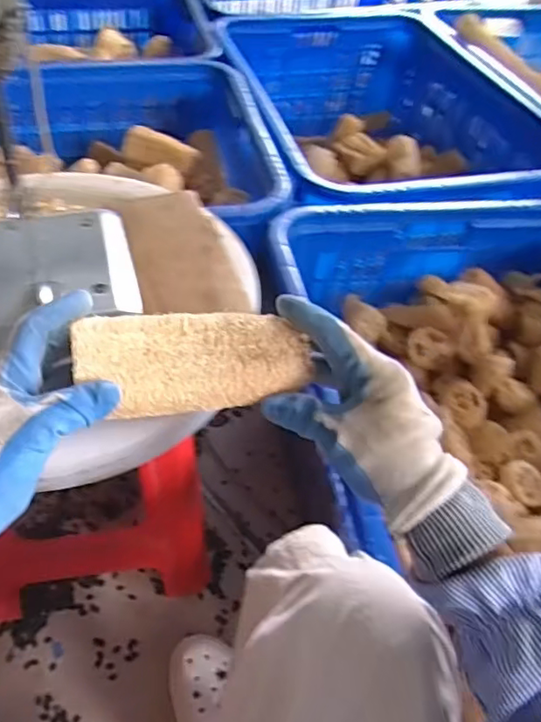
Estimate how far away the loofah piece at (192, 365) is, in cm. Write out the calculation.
Edges: (71, 369), (312, 359)
Actual size ≈ 16.7 cm
Size in the image = √((312 - 71)² + (369 - 359)²) = 241 px
Focal length ≈ 580 px
Depth = focal length · actual size / size in the image = 580 · 16.7 / 241 = 40.2 cm
